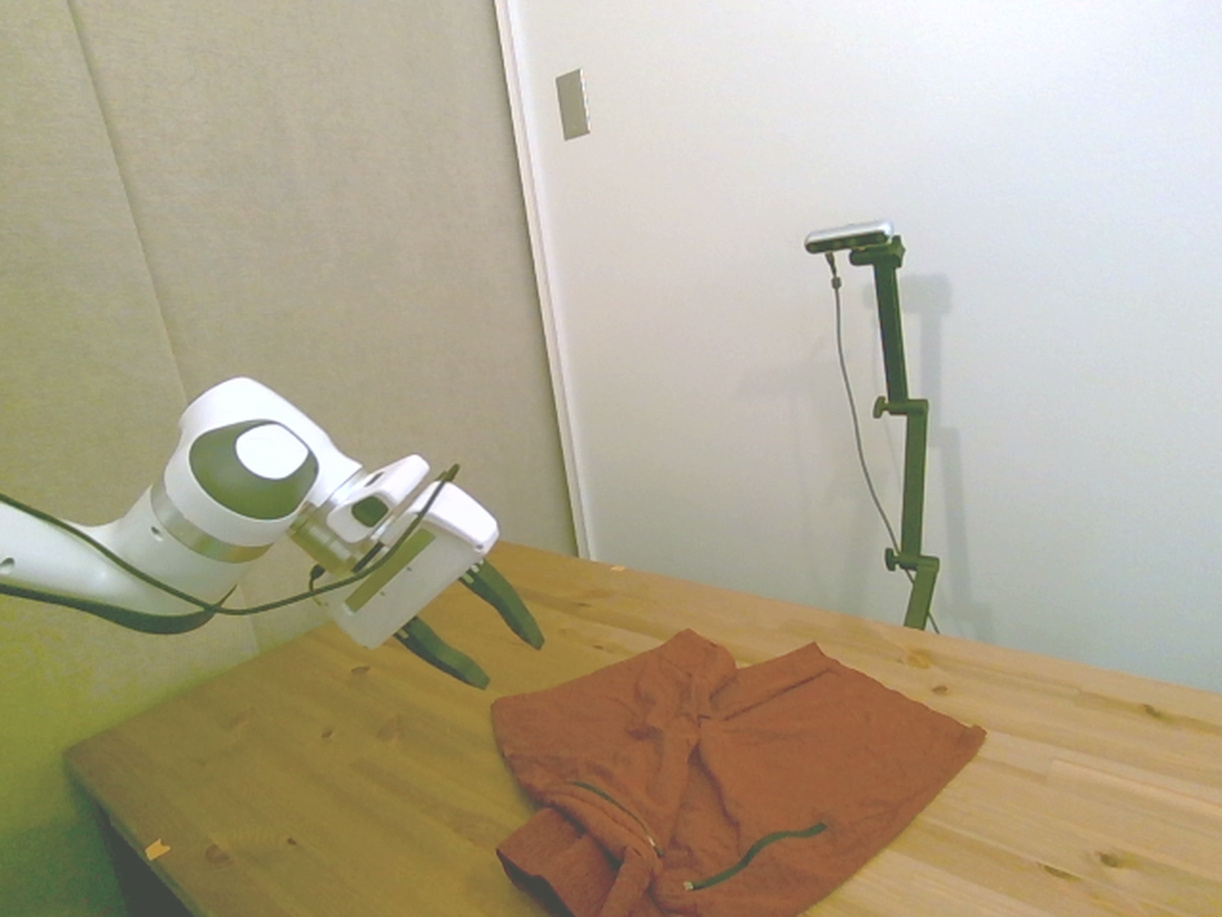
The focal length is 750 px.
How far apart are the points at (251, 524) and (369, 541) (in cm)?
12.2
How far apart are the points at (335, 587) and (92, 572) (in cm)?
19.6
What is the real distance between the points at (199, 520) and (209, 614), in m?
0.108
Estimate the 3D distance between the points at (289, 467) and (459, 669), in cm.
26.5
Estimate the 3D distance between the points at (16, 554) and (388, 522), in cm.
24.5
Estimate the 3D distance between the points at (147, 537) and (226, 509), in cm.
6.5
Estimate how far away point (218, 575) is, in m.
0.556
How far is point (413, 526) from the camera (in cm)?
63.9
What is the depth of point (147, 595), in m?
0.545
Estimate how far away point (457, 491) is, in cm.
64.4
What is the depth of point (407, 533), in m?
0.644
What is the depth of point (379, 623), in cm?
69.5
